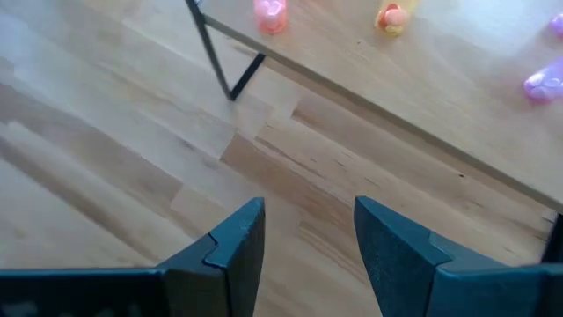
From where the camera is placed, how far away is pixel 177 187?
33.2 cm

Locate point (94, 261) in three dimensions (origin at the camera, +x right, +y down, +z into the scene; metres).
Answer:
(-0.213, 0.113, 0.310)

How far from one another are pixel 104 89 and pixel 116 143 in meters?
0.08

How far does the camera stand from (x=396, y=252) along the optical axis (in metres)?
0.07

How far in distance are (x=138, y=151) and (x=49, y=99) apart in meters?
0.14

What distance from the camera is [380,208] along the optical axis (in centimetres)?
9.4

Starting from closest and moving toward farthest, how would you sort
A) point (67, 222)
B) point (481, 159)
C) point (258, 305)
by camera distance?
point (481, 159) < point (258, 305) < point (67, 222)

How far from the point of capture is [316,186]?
1.096 ft

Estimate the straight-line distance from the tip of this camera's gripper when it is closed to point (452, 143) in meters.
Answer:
0.13

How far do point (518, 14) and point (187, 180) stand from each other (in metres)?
0.34

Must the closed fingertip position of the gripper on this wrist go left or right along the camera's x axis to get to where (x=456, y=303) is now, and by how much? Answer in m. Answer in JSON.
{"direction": "right", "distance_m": 0.022}

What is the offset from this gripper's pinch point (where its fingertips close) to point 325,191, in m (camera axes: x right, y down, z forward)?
(0.034, 0.020, 0.223)

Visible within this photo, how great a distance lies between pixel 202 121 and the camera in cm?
35.4

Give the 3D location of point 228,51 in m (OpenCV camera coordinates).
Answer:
(-0.080, -0.144, 0.381)

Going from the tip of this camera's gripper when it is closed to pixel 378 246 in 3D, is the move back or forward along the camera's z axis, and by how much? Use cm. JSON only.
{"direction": "back", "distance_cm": 2.4}

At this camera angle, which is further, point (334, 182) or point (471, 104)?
point (334, 182)

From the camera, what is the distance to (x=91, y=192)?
33.0 cm

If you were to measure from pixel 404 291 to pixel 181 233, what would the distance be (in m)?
0.29

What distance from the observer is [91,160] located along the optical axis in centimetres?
34.0

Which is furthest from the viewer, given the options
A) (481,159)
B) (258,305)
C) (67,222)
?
(67,222)

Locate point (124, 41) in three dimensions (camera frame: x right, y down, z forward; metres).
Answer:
(-0.222, -0.159, 0.383)

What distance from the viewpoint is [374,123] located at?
35.6 cm

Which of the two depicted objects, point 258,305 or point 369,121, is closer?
point 258,305

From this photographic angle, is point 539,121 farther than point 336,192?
No

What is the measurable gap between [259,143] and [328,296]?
0.19 metres

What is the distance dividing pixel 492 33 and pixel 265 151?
0.786 ft

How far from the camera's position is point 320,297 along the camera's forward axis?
0.30 m
